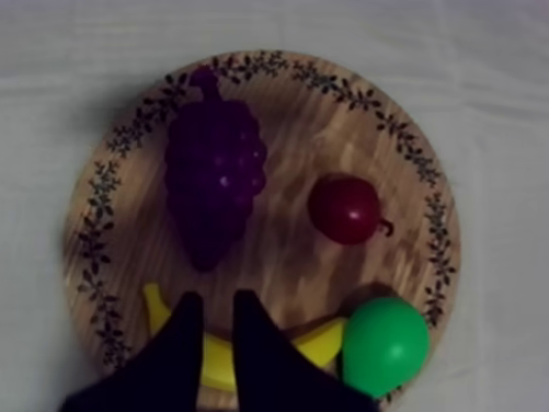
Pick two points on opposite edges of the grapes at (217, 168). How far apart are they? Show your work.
Real size ≈ 6.3 cm
Opposite edges: (166, 168), (263, 168)
Size in the image = 263 - 166 = 97 px
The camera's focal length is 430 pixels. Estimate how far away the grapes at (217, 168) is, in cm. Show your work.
Distance from the camera = focal length · real size / size in the image = 430 · 6.3 / 97 = 27.9 cm
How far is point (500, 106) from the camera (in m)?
0.370
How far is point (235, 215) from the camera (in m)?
0.274
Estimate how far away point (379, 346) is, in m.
0.272
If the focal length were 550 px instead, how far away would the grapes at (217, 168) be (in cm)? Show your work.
Distance from the camera = focal length · real size / size in the image = 550 · 6.3 / 97 = 35.7 cm
